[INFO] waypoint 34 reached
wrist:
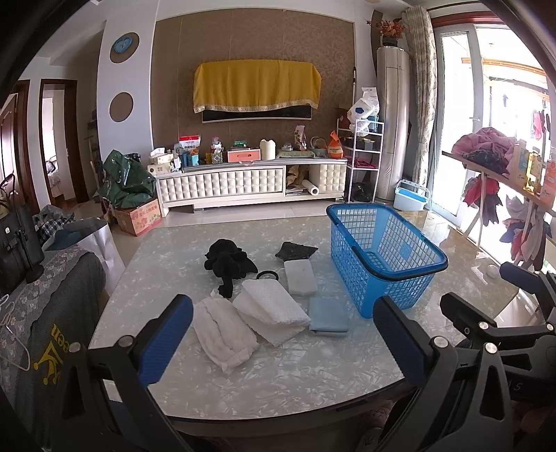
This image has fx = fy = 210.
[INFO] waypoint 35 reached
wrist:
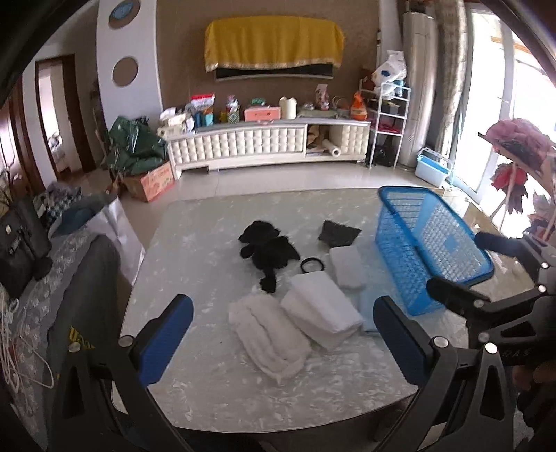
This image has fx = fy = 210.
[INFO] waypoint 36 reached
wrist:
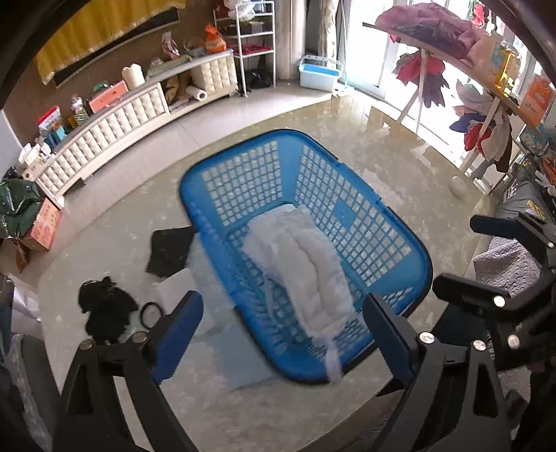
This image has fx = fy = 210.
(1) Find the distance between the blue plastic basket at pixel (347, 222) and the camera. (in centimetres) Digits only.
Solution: 25.2
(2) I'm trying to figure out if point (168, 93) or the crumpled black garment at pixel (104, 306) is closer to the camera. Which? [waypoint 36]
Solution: crumpled black garment at pixel (104, 306)
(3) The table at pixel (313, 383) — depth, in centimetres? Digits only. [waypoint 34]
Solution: 24.6
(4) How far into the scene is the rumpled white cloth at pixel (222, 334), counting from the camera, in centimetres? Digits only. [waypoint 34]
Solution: 31.4
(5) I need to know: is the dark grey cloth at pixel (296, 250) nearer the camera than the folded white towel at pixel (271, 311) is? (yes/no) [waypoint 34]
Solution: no
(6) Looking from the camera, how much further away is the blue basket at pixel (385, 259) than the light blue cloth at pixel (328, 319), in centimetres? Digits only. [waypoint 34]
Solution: 11.6
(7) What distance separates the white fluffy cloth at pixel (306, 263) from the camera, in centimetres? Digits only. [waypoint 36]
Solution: 23.9
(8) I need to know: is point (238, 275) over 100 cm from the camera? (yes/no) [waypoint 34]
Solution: no
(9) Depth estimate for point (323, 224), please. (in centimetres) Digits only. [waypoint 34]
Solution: 66.9
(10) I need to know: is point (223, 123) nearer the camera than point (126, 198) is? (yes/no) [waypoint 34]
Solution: no
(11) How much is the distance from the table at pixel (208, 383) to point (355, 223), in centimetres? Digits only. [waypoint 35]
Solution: 46.1
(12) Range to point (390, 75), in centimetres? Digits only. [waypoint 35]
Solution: 116.0
